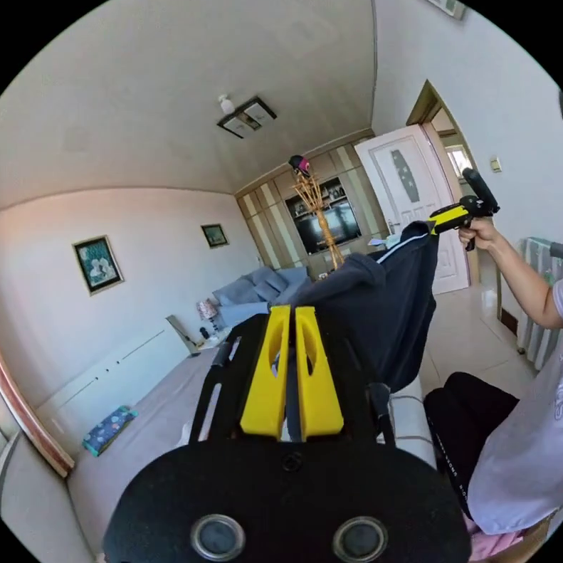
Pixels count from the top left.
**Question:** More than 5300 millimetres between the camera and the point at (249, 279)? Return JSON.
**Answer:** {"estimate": false}

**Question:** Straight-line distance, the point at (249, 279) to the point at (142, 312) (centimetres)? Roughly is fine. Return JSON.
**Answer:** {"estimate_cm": 205}

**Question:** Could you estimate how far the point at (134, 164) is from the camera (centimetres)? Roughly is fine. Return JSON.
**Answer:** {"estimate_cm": 195}

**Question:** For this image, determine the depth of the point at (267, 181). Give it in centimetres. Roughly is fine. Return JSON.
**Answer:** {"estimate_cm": 423}

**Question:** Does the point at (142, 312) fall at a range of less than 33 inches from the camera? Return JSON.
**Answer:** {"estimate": false}

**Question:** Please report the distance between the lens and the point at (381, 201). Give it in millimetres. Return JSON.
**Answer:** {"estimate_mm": 2325}

